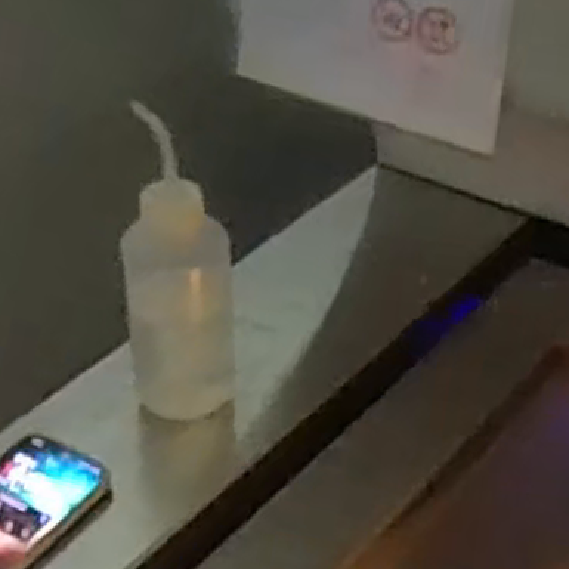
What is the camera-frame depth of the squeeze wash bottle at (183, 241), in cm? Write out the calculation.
Opposite edges: (155, 113), (161, 419)
Real size across the line of sight ≈ 20.7 cm
Size in pixels = √((161 - 155)² + (419 - 113)²) = 306 px
Focal length ≈ 1170 px
Depth = focal length × real size / size in pixels = 1170 × 20.7 / 306 = 79.1 cm
